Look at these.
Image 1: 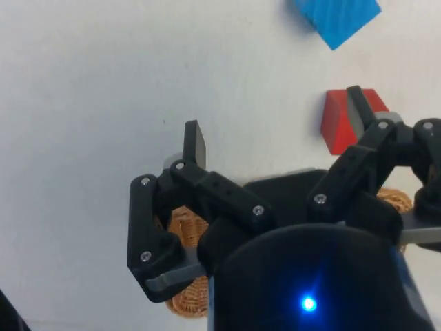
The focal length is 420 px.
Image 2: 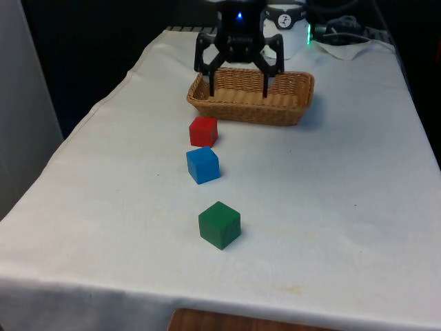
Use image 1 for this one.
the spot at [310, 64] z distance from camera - 41.8 cm.
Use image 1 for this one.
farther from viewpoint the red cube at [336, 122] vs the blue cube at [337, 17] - The red cube.
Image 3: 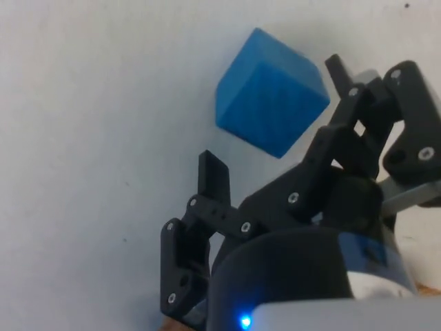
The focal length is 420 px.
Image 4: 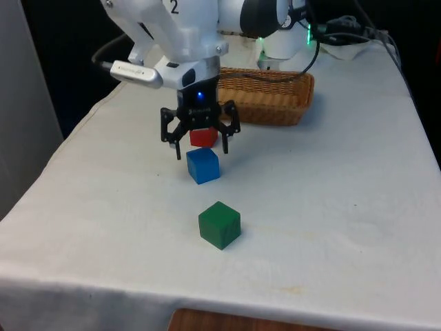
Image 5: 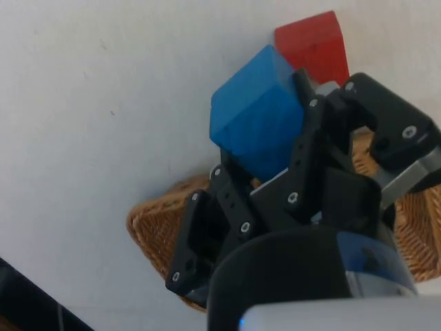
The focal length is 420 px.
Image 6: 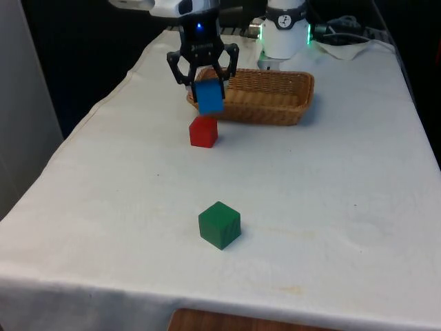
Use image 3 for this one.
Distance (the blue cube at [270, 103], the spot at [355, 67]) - 7.9 cm.
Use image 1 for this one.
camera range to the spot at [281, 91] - 43.6 cm.
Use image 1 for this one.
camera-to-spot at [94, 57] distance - 40.5 cm.
